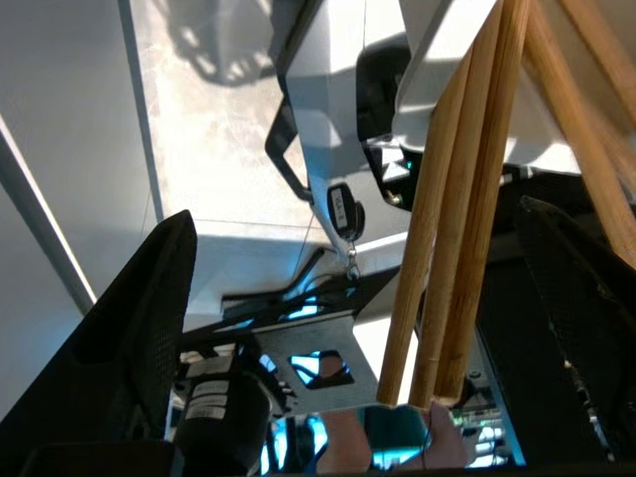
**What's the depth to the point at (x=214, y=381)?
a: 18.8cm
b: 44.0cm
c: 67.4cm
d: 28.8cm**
b

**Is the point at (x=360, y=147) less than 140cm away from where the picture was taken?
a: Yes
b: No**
a

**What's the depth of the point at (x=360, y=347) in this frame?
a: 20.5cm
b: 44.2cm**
b

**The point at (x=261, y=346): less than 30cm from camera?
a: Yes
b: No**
b

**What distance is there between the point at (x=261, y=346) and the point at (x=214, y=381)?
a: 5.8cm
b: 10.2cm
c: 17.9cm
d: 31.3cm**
a

